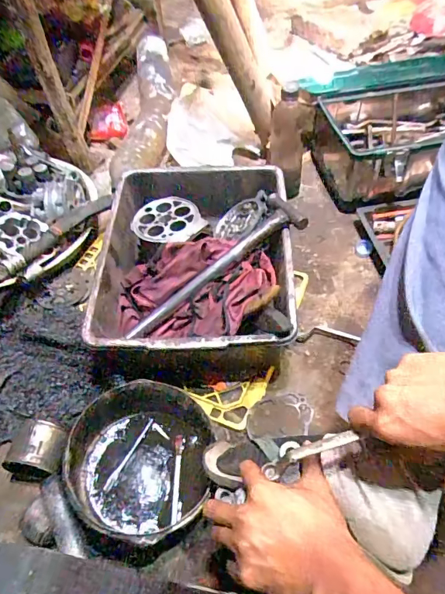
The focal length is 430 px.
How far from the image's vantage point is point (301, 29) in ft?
4.391

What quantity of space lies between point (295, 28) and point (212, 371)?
116.5cm

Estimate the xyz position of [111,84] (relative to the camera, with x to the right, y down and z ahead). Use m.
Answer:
(-0.276, -0.527, 1.072)

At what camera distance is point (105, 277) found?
0.690 meters

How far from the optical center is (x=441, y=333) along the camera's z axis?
42.9 cm

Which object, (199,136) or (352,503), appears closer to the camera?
(352,503)

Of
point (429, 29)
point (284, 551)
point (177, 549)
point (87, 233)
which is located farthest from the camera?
point (429, 29)

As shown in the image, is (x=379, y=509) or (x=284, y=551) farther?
(x=379, y=509)

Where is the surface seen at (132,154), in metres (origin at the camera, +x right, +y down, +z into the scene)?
(-0.196, -0.311, 0.946)

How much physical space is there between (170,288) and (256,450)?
30.1 cm

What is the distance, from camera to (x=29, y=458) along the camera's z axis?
562mm

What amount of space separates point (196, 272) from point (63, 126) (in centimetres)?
47.7

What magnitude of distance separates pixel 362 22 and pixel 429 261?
1.222 meters

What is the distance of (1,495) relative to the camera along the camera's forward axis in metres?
0.594

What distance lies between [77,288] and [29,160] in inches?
12.06

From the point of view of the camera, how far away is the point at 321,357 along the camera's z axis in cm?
70.7

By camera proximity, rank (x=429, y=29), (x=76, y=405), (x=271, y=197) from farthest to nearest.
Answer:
(x=429, y=29), (x=271, y=197), (x=76, y=405)

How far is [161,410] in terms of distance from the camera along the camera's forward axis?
2.091 ft

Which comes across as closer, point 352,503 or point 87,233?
point 352,503

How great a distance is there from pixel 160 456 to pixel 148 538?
134mm

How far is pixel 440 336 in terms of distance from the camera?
0.429 metres

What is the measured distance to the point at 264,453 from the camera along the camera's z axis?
487mm

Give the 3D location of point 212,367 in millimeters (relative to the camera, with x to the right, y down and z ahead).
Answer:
(-16, 113, 698)
